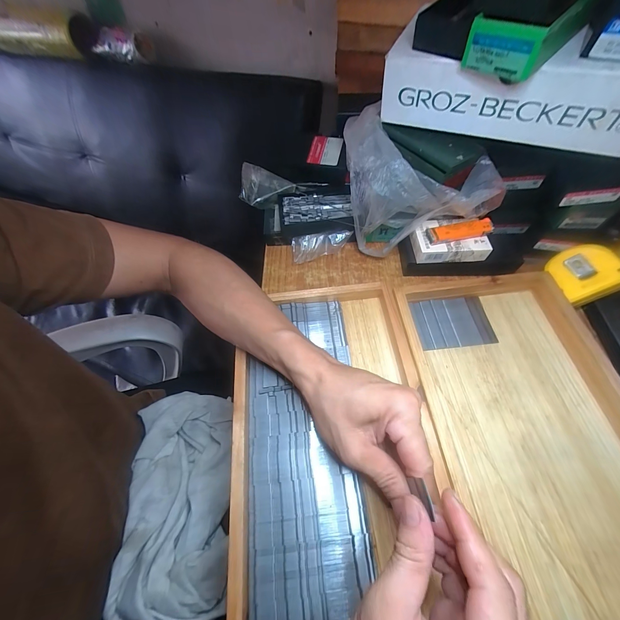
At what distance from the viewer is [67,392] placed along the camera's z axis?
0.841ft

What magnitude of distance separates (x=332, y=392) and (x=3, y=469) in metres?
0.243

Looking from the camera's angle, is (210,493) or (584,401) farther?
(210,493)

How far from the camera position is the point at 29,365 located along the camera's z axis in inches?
8.74

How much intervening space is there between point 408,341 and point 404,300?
53 mm

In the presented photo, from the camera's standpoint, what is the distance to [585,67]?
0.768 feet

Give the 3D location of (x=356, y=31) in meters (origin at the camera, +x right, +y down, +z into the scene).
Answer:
(0.065, -0.394, 0.391)

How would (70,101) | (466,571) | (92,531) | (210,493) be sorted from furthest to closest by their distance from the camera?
(70,101), (210,493), (92,531), (466,571)

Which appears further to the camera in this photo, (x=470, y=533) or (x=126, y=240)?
(x=126, y=240)

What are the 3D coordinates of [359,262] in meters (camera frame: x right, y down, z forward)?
(0.074, -0.070, 0.413)

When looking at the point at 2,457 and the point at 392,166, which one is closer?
the point at 2,457

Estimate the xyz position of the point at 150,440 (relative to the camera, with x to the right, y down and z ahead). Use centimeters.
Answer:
(-22.1, 18.1, 38.3)

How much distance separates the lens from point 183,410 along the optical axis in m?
0.417

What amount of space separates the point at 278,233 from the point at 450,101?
253 millimetres

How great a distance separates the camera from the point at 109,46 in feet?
2.503

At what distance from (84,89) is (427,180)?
43.35 inches

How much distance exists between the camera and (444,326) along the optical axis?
1.157 ft

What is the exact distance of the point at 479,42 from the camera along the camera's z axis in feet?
0.793

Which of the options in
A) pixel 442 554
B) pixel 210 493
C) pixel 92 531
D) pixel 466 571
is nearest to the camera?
pixel 466 571

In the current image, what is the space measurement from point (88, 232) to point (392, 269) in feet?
1.178

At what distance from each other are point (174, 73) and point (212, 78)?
0.138 meters

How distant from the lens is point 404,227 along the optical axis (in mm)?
386

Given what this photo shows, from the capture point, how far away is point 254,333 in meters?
0.277
